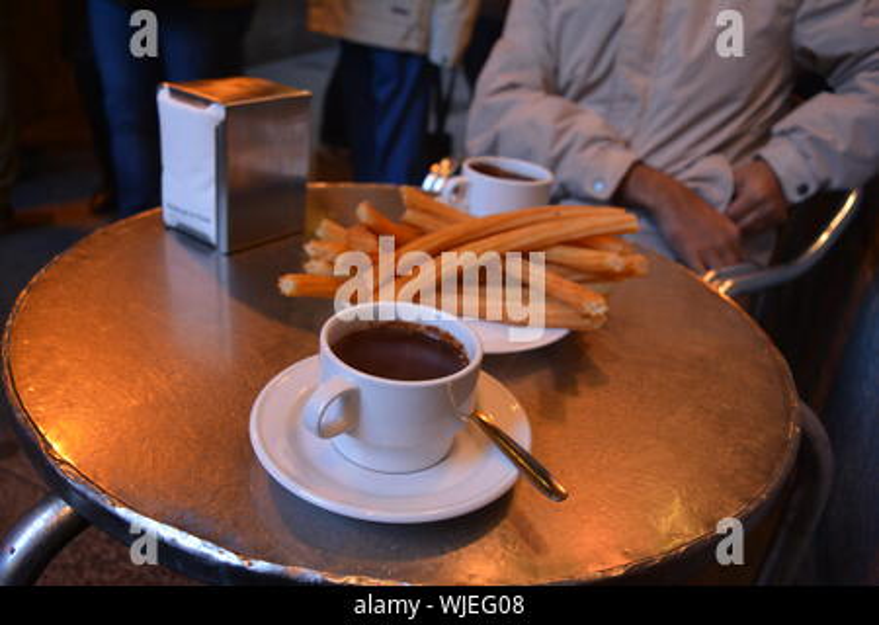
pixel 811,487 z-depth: 88.2 cm
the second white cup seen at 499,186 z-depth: 86.5 cm
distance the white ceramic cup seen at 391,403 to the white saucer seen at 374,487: 5.1 cm
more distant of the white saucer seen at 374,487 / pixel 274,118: pixel 274,118
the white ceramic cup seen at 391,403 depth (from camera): 59.4 cm
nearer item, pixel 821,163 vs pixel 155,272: pixel 155,272
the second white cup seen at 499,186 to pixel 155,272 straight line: 27.4 cm
